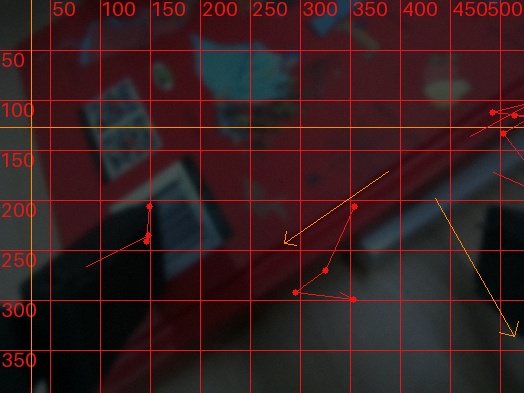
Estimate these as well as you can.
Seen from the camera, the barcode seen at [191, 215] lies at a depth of 10 cm.
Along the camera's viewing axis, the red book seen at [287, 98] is 10 cm out.
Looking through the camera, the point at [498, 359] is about 9 cm away.
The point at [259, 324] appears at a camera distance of 11 cm.
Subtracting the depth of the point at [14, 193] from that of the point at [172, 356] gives -7 cm.
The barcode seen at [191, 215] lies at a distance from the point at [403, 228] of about 6 cm.
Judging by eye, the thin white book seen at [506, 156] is 10 cm from the camera.
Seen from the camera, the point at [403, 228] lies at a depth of 10 cm.
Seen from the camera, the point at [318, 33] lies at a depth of 11 cm.
